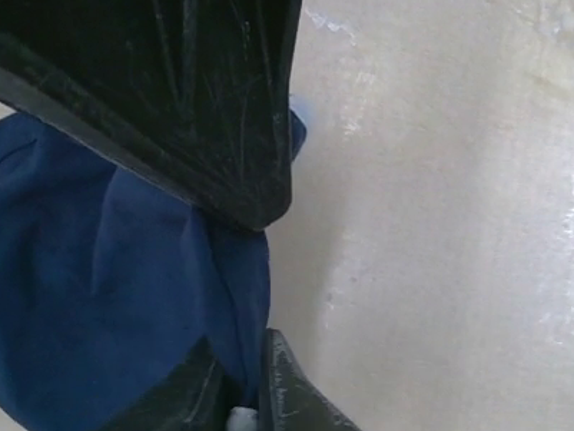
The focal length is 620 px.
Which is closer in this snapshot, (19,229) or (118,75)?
(118,75)

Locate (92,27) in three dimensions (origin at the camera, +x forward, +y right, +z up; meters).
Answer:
(0.083, -0.026, 0.025)

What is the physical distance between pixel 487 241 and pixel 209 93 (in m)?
0.189

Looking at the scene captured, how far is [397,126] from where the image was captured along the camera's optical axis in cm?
27.7

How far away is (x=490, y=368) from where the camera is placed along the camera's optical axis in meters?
0.254

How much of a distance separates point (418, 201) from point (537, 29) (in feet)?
0.313

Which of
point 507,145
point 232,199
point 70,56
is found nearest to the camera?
point 70,56

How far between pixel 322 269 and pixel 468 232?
6.4 centimetres

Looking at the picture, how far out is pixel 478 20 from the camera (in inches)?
11.16

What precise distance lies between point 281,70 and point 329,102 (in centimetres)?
17.0

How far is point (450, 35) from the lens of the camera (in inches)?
11.15

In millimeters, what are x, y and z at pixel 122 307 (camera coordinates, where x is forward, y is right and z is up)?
(252, -68, -38)

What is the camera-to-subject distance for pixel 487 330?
10.12 inches

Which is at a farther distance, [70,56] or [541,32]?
[541,32]

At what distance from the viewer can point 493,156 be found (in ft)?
0.889

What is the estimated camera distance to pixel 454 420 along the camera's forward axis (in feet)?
0.823

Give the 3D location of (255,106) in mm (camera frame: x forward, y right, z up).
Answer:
(116, -6, 20)

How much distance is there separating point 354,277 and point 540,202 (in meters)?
0.086

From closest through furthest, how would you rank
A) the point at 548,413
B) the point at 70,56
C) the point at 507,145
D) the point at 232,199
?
the point at 70,56, the point at 232,199, the point at 548,413, the point at 507,145

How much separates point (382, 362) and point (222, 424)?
0.593 feet

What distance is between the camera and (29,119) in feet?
0.917

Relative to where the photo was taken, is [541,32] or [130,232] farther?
[541,32]

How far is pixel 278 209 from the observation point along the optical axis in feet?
0.439
